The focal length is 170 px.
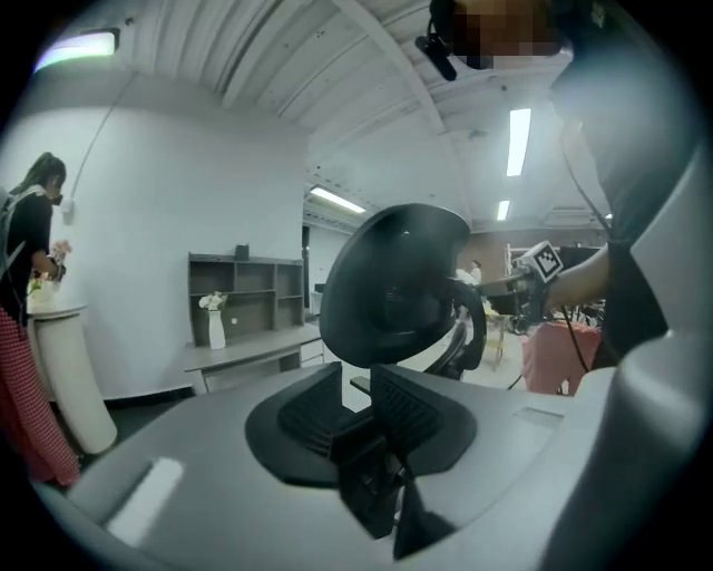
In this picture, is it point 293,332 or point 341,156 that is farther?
point 341,156

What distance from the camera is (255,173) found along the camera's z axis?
121.3cm

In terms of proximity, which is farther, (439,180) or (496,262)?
(496,262)

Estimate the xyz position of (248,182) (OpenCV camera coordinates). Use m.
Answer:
(-0.930, -0.872, 1.181)

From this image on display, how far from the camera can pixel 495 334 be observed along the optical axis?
2.795 meters

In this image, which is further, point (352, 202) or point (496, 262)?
point (496, 262)

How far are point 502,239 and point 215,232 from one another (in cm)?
620.4

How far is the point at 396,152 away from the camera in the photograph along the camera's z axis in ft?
6.757

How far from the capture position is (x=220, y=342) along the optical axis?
2.828 ft

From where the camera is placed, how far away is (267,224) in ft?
4.445

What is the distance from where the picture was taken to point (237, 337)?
1098 mm

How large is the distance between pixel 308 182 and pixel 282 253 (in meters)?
1.849

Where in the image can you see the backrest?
(396,291)

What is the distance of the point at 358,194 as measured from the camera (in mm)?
3420

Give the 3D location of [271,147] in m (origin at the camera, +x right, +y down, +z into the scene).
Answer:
(-0.840, -1.334, 1.286)

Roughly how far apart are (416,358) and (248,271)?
2.335 metres

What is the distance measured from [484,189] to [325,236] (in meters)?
4.432

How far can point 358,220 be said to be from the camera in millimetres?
4901
